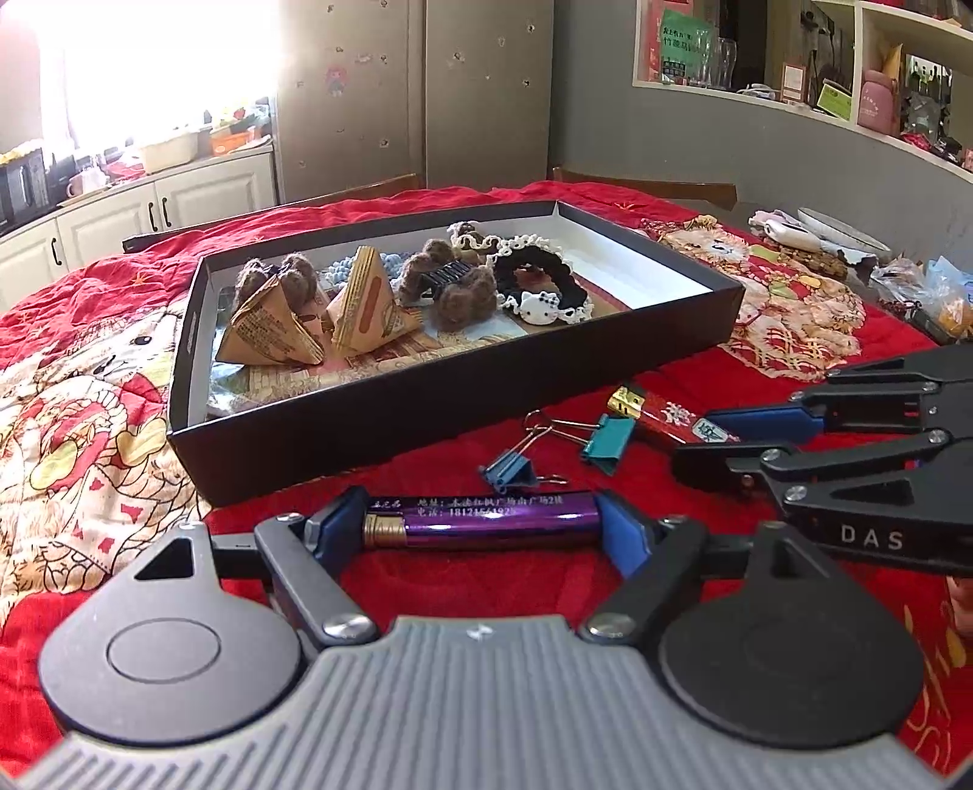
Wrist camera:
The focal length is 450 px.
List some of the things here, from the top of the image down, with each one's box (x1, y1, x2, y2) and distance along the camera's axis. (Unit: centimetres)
- gray metal refrigerator: [275, 0, 553, 202], 119.2 cm
- green package: [659, 9, 713, 78], 93.3 cm
- black cardboard box: [168, 202, 743, 506], 22.5 cm
- brown paper triangular packet: [327, 246, 420, 357], 22.2 cm
- brown fluffy hair tie: [236, 253, 317, 313], 25.9 cm
- brown paper triangular packet: [216, 276, 325, 365], 20.9 cm
- red lighter: [608, 385, 739, 444], 18.6 cm
- teal binder clip: [581, 414, 635, 476], 18.2 cm

